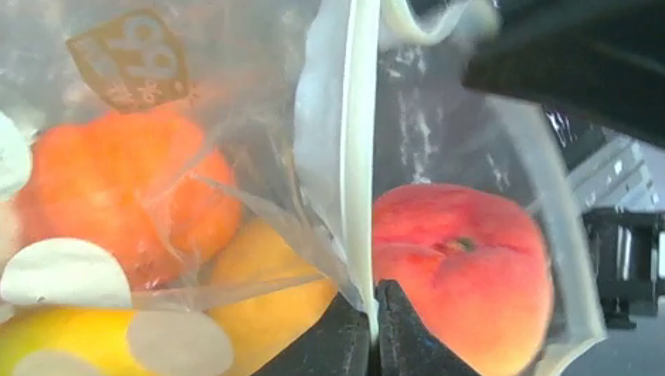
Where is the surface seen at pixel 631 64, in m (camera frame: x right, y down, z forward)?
(0.079, -0.033, 0.157)

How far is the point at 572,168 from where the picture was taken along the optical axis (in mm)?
638

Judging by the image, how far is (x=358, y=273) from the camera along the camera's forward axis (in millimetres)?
119

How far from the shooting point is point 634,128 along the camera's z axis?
17.0 centimetres

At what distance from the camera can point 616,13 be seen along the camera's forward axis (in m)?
0.146

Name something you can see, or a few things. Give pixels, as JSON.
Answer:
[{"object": "yellow fruit", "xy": [70, 352]}, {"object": "whitish zipper", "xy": [339, 114]}]

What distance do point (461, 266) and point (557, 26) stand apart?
8.0 centimetres

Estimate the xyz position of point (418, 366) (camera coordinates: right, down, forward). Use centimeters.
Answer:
(1.3, 2.6, 8.8)

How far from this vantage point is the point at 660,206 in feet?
2.344

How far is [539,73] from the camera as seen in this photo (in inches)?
6.52

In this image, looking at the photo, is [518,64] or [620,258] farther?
[620,258]

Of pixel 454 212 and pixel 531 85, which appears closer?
pixel 531 85

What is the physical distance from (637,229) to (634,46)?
0.312 metres

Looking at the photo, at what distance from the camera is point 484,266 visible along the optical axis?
19.7 cm

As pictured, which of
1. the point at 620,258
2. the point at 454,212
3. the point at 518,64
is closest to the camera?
the point at 518,64

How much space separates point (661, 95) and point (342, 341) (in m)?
0.119

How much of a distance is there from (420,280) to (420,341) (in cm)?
9.5

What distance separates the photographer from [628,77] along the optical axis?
0.160 metres
